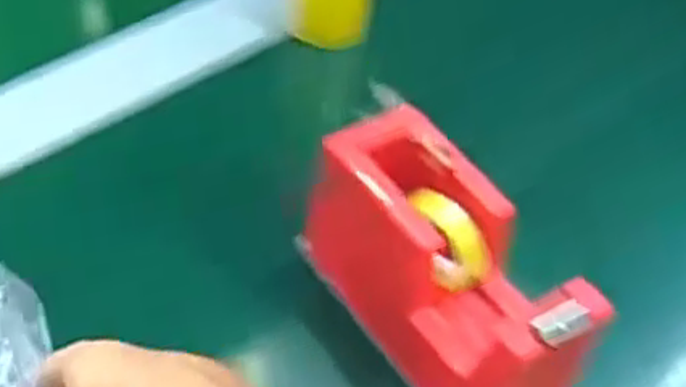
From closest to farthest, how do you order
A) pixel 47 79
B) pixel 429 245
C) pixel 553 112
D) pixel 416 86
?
pixel 429 245 → pixel 47 79 → pixel 553 112 → pixel 416 86

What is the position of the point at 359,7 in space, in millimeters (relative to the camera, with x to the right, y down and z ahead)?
(10, -107, 579)

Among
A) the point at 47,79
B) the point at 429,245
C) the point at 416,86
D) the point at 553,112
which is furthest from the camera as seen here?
the point at 416,86

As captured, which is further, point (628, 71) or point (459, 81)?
point (459, 81)

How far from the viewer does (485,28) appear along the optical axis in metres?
1.65

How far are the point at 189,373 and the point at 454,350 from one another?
0.16m

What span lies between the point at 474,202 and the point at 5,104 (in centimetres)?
25.4

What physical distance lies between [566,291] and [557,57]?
1.28 meters

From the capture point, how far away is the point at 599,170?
1.66 metres

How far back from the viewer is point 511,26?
1.61 meters

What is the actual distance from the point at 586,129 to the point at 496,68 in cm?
18.6

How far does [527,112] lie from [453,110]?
0.451 feet

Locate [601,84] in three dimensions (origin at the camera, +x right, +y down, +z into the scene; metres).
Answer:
(0.397, -0.167, 1.547)

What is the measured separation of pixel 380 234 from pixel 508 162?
145.4 centimetres

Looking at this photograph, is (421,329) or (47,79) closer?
(421,329)

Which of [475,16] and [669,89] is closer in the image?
[669,89]

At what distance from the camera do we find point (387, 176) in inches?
16.08

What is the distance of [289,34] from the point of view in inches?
22.83

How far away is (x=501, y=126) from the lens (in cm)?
178.2

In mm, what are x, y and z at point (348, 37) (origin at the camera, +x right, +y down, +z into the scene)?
(3, -91, 588)

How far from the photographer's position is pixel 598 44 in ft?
5.04

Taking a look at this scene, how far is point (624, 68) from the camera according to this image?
1.53m

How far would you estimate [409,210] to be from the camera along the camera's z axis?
0.40 metres
